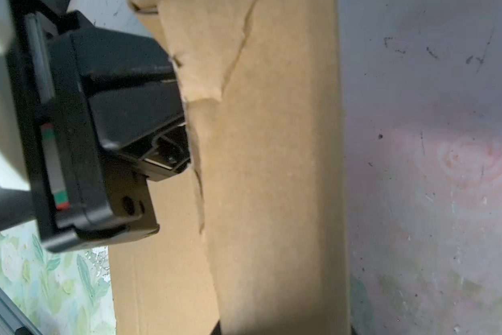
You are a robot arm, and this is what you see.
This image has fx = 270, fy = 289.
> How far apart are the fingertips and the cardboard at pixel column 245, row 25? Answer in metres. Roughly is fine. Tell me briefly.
0.09 m.
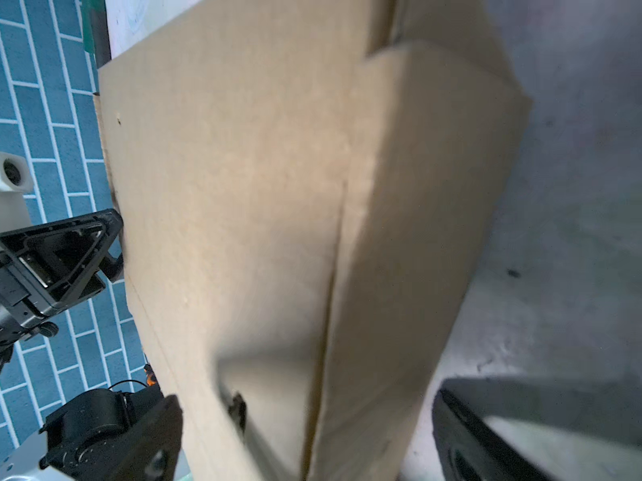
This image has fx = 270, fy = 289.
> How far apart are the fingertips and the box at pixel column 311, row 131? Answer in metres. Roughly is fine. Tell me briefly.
0.08 m.
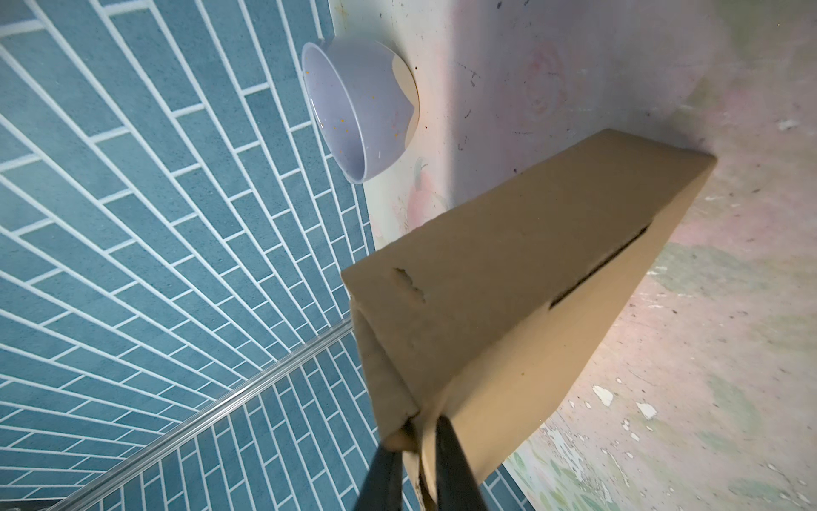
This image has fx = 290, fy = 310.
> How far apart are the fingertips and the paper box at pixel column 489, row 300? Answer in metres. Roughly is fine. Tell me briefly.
0.05 m.
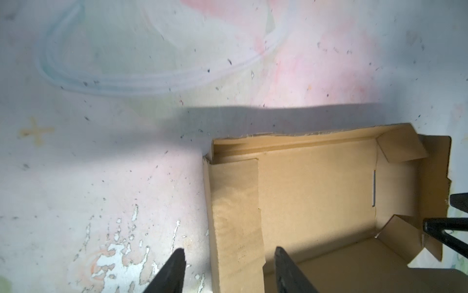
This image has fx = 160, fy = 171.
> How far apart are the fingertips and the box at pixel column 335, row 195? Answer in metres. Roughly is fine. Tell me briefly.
0.22 m.
